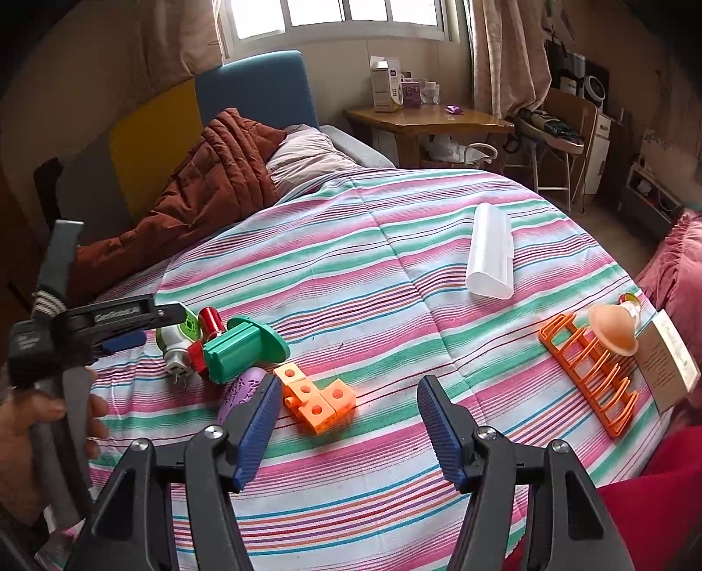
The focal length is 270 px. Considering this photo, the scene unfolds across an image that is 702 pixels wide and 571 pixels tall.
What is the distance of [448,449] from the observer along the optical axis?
0.250ft

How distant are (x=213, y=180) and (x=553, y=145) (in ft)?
4.98

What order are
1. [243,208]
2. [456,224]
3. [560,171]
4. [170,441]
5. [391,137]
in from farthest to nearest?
[560,171], [391,137], [243,208], [456,224], [170,441]

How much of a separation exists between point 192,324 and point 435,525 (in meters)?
0.28

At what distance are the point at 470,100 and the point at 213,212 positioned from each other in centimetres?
147.8

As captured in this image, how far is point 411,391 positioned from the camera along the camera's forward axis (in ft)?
0.67

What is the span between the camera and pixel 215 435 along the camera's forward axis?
0.07 metres

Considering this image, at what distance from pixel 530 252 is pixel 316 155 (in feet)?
1.52

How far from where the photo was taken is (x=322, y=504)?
154mm

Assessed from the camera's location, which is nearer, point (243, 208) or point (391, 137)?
point (243, 208)

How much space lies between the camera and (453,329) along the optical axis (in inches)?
9.34

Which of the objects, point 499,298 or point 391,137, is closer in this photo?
point 499,298

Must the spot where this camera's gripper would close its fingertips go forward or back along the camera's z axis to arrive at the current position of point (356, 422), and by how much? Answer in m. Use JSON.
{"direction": "forward", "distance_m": 0.065}

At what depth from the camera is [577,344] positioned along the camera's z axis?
20.0 centimetres

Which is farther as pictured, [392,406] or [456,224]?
[456,224]

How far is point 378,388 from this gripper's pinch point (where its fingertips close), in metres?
0.09

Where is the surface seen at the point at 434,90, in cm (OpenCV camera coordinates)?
(40.8, -103.3, 93.3)

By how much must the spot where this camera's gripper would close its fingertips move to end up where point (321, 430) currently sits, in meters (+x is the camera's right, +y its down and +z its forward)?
(-0.021, 0.055, 0.056)

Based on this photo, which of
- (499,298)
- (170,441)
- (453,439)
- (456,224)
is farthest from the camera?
(456,224)

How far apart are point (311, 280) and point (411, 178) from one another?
288 millimetres

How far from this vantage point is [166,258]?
379 mm

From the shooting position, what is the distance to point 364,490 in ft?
0.52

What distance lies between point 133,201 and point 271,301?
88.5cm

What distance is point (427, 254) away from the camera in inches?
12.00

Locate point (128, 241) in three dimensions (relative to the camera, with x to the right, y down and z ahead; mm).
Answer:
(-371, -111, 333)

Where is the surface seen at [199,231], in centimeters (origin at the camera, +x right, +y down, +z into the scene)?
(-24.5, -12.5, 38.4)

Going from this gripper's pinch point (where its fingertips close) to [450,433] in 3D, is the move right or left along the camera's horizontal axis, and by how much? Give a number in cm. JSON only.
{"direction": "right", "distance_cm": 3.2}
